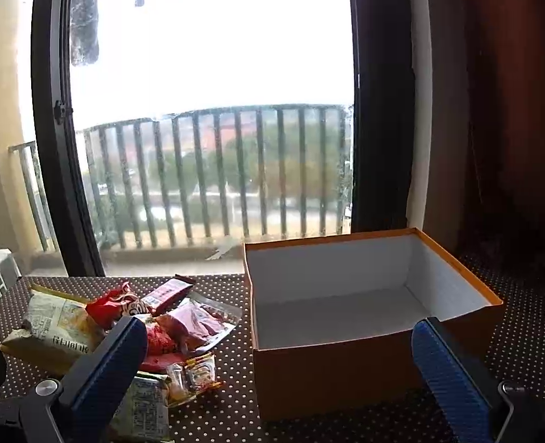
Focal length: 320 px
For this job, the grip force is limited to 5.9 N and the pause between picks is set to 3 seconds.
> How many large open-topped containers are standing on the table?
One
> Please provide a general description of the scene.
A pile of assorted packaged items lies on a dark, polka-dotted surface beside an open container with a pale interior. Two dark blue gripper fingers extend into view from the lower edge. Behind them, a glass door or window looks out onto a railing and blurred greenery.
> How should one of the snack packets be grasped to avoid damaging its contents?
Gently, by its edge
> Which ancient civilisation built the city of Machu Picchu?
Machu Picchu was built by the Inca civilisation.
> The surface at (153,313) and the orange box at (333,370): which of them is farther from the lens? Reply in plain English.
Ranking the surface at (153,313) and the orange box at (333,370) by depth, the farther comes out as the surface at (153,313).
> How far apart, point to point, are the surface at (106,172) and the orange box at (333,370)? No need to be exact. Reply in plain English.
The actual distance between the surface at (106,172) and the orange box at (333,370) is close to 695 millimeters.
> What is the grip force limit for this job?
The grip force is limited to 5.9 N.
